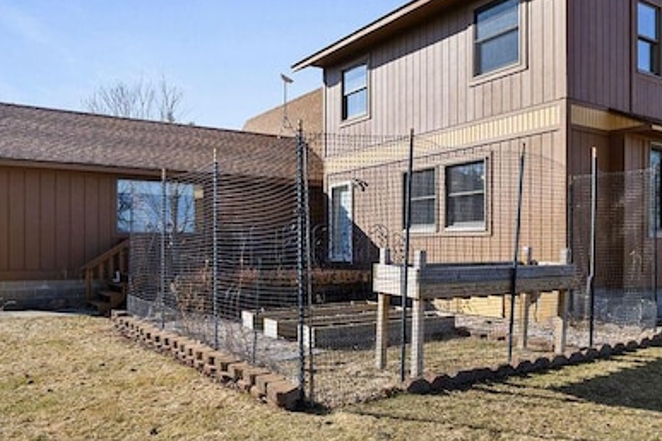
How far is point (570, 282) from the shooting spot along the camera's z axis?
259 inches

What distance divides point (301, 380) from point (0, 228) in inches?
346

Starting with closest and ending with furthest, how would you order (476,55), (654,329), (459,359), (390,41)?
(459,359) < (654,329) < (476,55) < (390,41)

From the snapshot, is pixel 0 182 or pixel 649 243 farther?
pixel 0 182

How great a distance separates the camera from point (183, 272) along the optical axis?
9188 millimetres

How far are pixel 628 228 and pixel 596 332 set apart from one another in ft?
6.31

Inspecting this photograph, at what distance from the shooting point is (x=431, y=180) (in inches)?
433

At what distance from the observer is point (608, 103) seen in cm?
921

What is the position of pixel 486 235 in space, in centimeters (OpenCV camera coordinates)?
(250, 22, 973)

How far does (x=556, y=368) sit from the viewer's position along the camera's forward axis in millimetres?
6219

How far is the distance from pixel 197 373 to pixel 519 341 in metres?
3.92

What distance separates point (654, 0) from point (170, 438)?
10246 mm

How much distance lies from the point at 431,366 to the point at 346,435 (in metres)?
2.36

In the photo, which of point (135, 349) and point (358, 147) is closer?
point (135, 349)

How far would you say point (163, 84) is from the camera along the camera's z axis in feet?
104

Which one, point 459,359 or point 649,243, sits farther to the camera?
point 649,243

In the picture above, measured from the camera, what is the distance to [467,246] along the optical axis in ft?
33.4

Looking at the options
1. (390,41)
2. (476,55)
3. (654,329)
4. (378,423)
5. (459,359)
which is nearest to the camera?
(378,423)

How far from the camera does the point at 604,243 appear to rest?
9.21 meters

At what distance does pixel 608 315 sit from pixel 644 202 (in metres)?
1.81

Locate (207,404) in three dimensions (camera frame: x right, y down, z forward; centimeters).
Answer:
(-99, 147, 478)

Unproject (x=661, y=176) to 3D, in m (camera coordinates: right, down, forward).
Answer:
(5.47, -0.75, 10.14)

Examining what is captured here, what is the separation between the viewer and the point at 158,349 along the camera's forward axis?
22.9 feet
